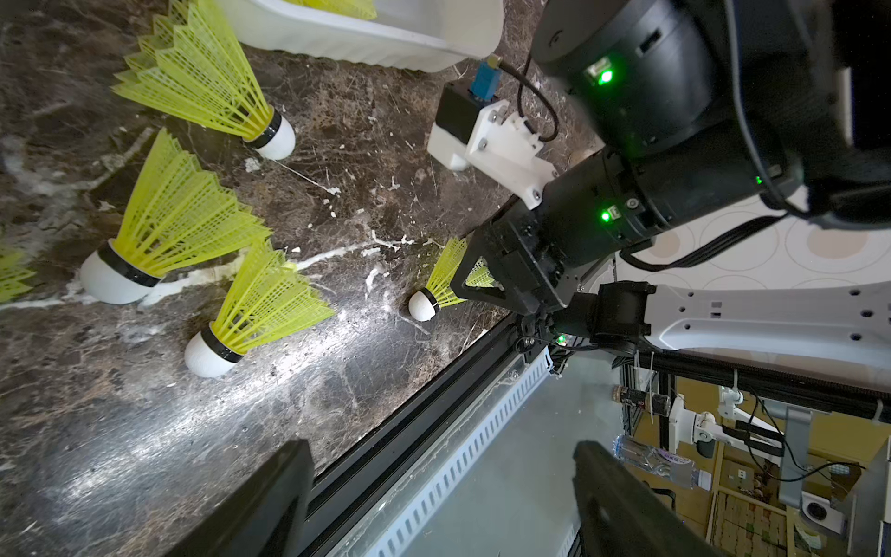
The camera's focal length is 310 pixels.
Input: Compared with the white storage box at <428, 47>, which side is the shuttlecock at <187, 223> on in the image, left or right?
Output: Left.
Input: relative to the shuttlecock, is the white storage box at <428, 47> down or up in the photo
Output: Up.
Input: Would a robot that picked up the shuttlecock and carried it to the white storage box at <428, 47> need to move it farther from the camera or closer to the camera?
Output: Farther.
